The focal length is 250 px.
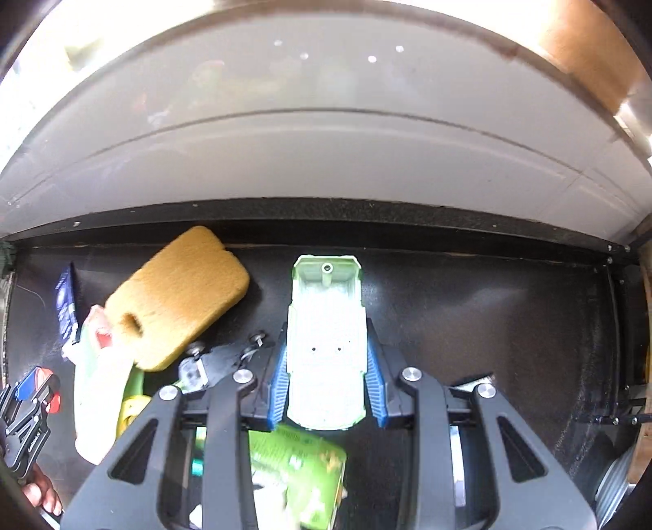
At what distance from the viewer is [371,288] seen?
7.45 inches

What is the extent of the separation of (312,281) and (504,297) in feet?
0.60

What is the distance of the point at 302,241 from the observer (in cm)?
18.1

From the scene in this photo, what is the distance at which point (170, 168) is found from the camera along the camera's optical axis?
122mm

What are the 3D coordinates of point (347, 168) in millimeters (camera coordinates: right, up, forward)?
(11, 53, 128)

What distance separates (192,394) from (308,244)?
137 mm

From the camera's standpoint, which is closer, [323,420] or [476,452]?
[476,452]

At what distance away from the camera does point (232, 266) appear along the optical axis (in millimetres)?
172

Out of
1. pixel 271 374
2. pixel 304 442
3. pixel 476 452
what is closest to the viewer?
pixel 476 452

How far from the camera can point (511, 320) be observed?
17.7cm

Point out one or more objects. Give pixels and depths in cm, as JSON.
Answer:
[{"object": "yellow sponge", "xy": [179, 297], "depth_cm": 14.5}]

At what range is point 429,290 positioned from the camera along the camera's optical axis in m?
0.19

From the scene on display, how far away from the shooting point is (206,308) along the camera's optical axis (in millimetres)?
150

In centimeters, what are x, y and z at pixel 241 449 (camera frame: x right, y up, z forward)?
(-2.2, -4.6, 4.8)

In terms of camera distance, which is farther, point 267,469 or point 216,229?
point 216,229

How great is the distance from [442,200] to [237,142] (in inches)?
5.06

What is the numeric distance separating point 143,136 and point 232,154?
0.06 metres

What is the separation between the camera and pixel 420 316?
0.594 ft
